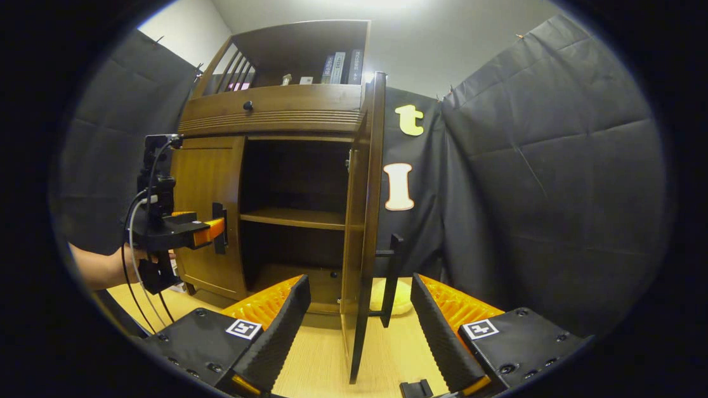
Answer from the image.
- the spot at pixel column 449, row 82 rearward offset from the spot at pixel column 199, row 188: 0.727 meters
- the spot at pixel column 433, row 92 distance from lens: 1.082 meters
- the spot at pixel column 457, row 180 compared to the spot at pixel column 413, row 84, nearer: the spot at pixel column 457, row 180
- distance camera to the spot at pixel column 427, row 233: 0.921 meters
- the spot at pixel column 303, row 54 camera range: 0.628 meters
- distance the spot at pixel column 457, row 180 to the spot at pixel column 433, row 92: 0.710 meters
